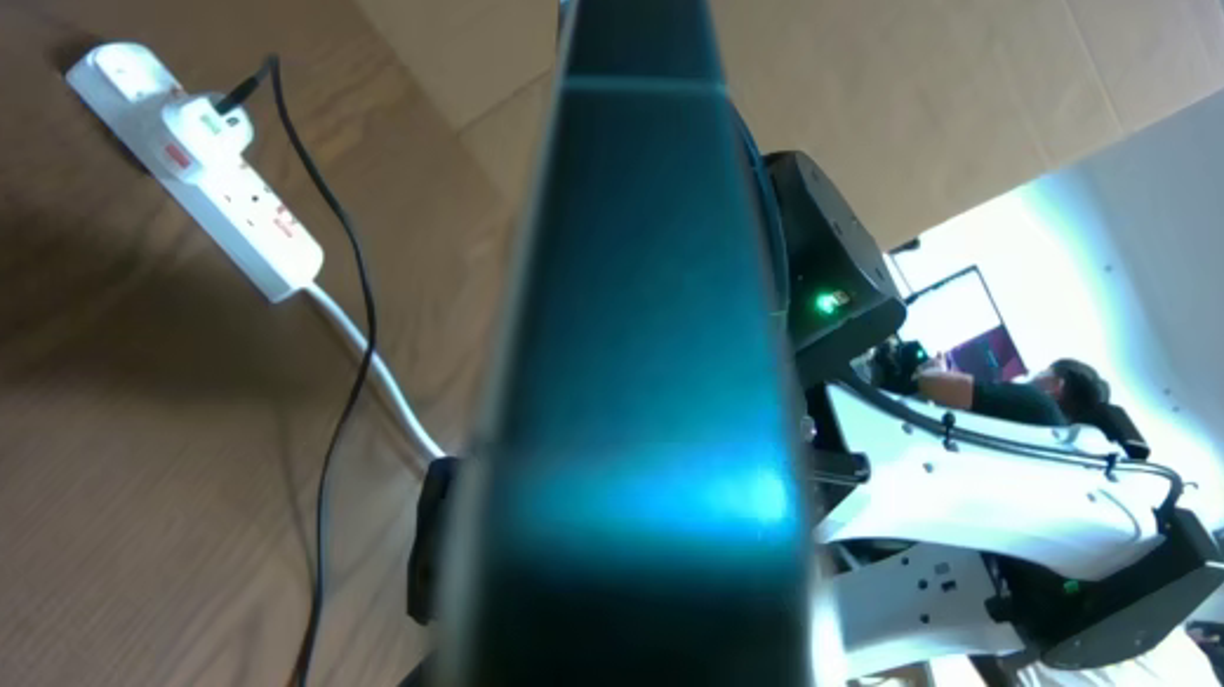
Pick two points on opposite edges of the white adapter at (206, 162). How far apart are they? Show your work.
Physical span ~ 7.0 cm
Opposite edges: (174, 193), (249, 123)
Span in pixels = sqrt((249 - 174)**2 + (193 - 123)**2) = 103 px
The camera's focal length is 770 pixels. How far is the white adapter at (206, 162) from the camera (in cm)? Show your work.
Depth = focal length * physical span / span in pixels = 770 * 7.0 / 103 = 52.3 cm
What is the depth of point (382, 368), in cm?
62.7
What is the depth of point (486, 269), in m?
0.859
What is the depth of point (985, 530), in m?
0.340
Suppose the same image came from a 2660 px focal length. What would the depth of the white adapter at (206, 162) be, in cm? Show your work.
Depth = focal length * physical span / span in pixels = 2660 * 7.0 / 103 = 180.8 cm
